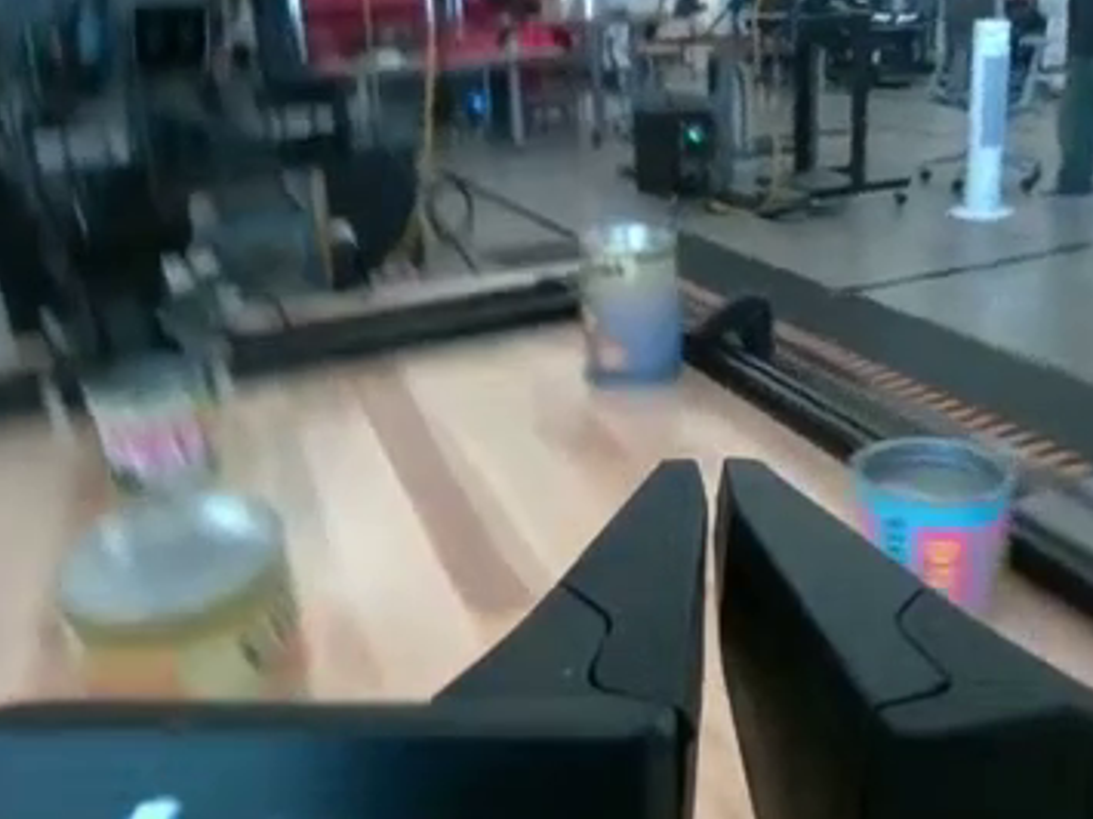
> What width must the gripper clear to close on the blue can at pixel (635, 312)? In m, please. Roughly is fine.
approximately 0.07 m
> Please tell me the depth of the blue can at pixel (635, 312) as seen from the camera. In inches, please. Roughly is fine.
approximately 26 in
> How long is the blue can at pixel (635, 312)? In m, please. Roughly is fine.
approximately 0.10 m
